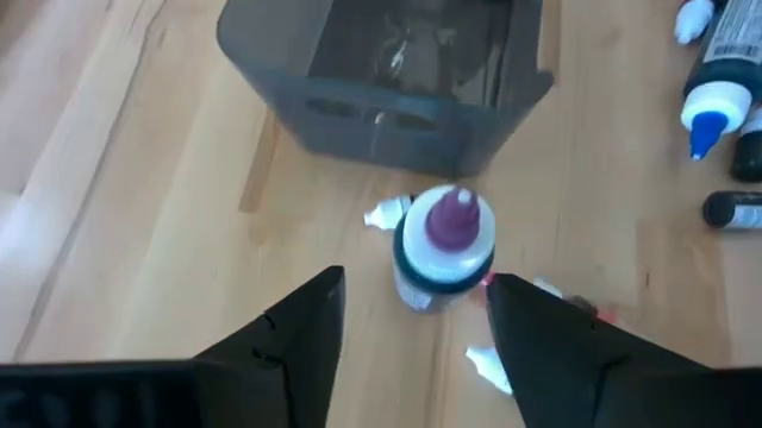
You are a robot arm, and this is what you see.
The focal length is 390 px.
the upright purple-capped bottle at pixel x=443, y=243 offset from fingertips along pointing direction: 15 millimetres.
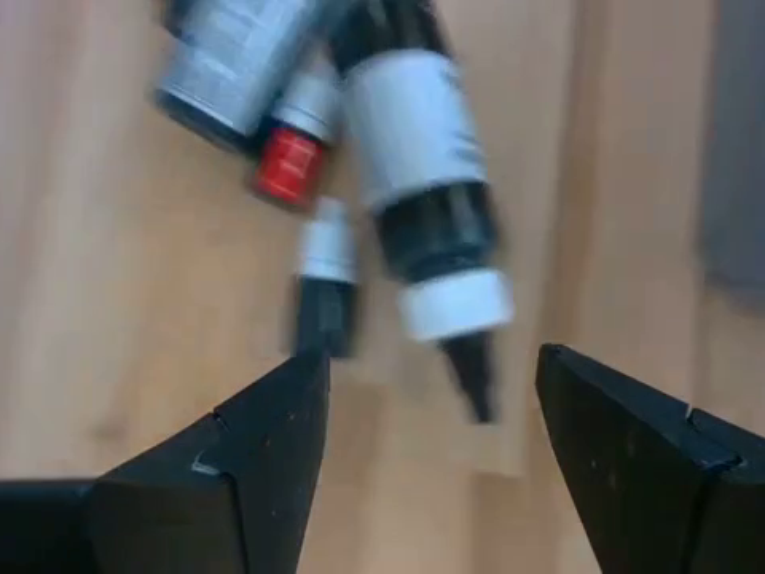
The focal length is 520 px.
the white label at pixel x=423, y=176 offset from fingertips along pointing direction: 42 millimetres.
